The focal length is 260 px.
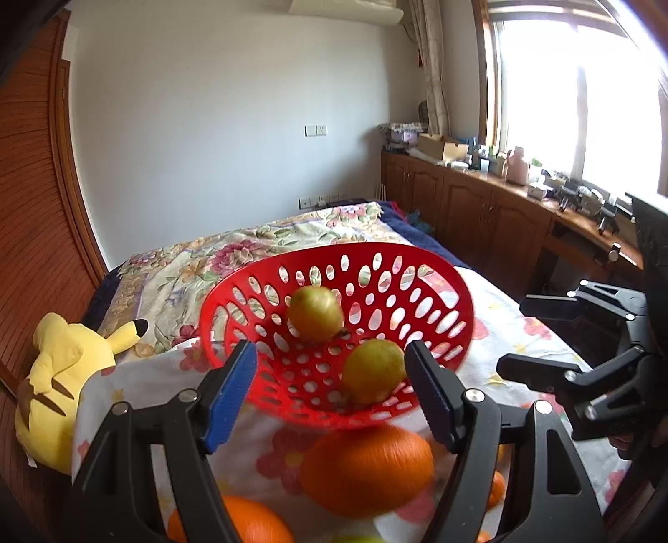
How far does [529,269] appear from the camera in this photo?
3.442ft

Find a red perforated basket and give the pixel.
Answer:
(425, 267)

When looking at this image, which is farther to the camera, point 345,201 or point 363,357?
point 345,201

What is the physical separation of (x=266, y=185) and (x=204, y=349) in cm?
190.2

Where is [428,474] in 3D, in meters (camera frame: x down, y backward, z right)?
(0.133, -0.125, 0.065)

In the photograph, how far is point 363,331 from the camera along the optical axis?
0.319 m

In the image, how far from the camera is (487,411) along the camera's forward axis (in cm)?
6.1

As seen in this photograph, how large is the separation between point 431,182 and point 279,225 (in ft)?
3.580

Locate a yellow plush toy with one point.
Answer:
[62,376]

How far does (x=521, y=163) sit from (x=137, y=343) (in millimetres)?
1973

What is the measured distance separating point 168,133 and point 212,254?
1.158 m

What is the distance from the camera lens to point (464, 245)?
148.5cm

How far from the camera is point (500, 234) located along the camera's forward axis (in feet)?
3.898

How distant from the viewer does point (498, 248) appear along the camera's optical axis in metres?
1.226

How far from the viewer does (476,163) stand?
1.410m

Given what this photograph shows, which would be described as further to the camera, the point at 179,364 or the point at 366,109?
the point at 366,109

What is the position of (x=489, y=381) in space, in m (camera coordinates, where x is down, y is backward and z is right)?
(0.120, -0.238, 0.182)

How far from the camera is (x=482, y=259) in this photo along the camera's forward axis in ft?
4.497

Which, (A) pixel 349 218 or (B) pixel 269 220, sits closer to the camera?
(A) pixel 349 218
